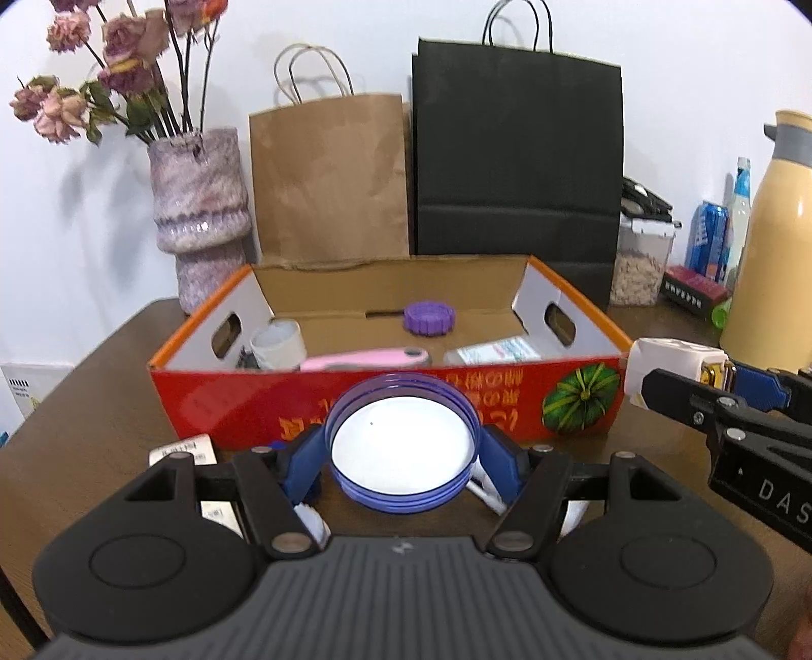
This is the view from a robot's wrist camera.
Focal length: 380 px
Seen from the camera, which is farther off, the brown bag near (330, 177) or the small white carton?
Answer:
The brown bag is further.
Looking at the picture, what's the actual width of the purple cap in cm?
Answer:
5.3 centimetres or so.
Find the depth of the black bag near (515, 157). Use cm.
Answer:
Roughly 38.1 centimetres.
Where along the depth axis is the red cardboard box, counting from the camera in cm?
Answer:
Depth: 22.0 centimetres.
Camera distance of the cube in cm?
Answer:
14.3 centimetres.
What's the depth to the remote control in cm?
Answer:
That's 8.5 centimetres.
